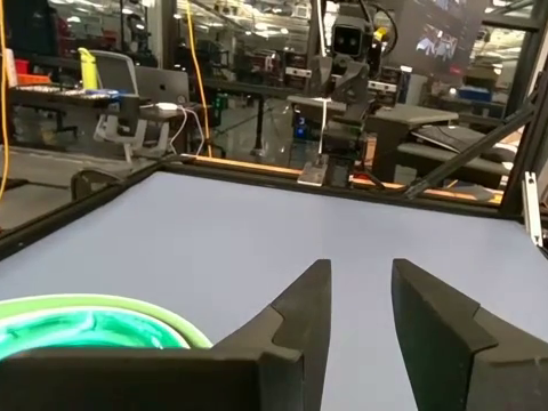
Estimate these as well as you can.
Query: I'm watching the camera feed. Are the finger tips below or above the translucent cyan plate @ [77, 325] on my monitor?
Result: above
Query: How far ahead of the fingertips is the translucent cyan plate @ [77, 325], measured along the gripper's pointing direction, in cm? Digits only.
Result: 13.6
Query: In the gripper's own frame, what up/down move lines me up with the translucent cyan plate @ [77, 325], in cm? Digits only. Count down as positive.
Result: 12.4
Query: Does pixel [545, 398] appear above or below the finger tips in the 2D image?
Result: below
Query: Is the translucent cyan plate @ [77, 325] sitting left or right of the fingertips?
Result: left
